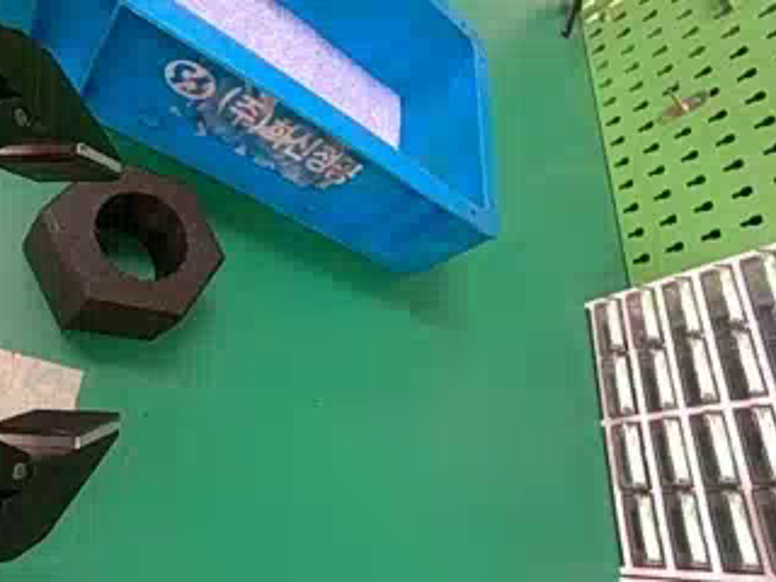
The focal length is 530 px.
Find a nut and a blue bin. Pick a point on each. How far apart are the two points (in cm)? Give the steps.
Nut: pixel (112, 304), depth ≈ 25.8 cm
Blue bin: pixel (180, 88), depth ≈ 31.7 cm
Offset in the image plane ≈ 13.1 cm
Depth offset = 31.7 - 25.8 = 5.9 cm
Straight-line distance = √(offset in the image plane² + depth offset²) = √(13.1² + 5.9²) = 14.4 cm
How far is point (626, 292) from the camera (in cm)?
66.2
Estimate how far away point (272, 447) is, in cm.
34.6
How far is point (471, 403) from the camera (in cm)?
49.2
